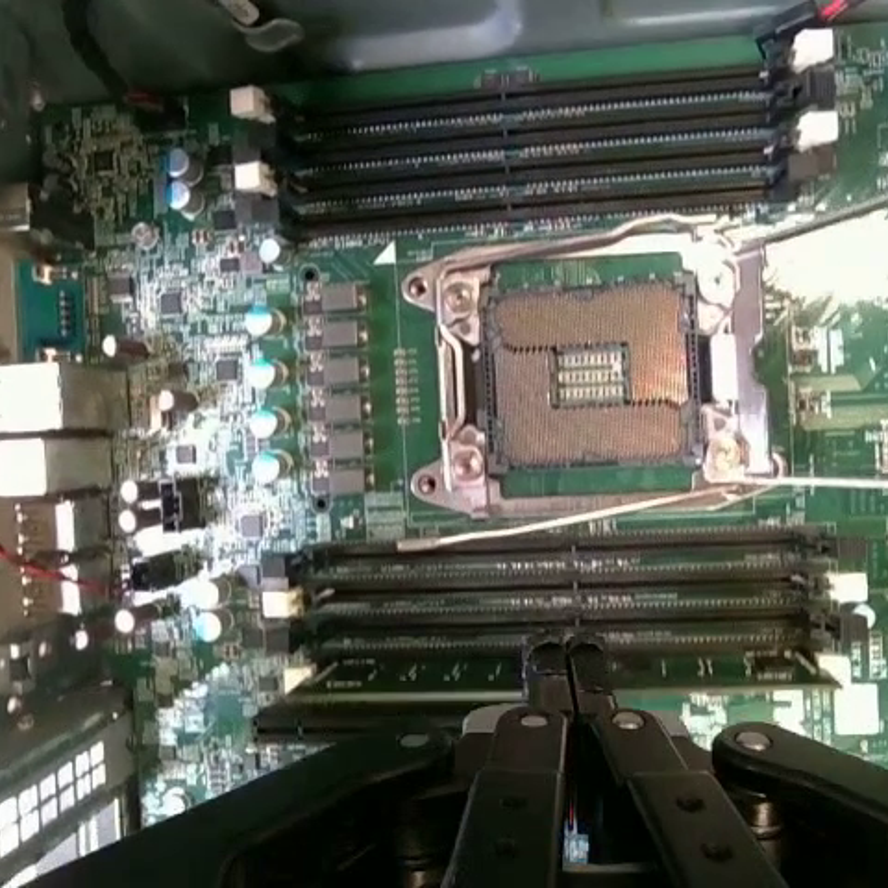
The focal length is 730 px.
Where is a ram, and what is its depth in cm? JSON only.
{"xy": [493, 674], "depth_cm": 19.8}
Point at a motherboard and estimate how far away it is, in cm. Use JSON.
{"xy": [128, 280], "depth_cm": 21.5}
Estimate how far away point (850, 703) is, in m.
0.20
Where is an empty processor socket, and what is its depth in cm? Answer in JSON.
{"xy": [587, 374], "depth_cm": 20.1}
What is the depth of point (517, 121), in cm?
20.1
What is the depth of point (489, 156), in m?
0.20
